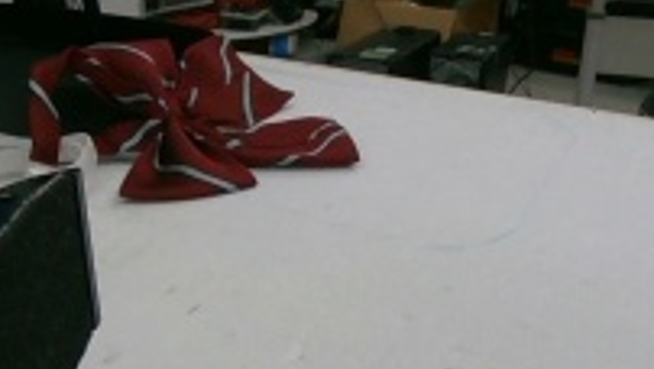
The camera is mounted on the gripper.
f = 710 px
As far as I can tell, point [645, 318] is 23 centimetres from the camera.
Of point [571, 296] and point [386, 179], the camera is closer to point [571, 296].
From the viewpoint of this photo, point [445, 27] is 258 centimetres away.
From the viewpoint of this photo, point [649, 309] is 23 centimetres away.
Straight-line distance, point [445, 27] to point [649, 309]: 245 centimetres.
Of point [328, 224] and point [526, 33], the one with the larger depth is point [526, 33].
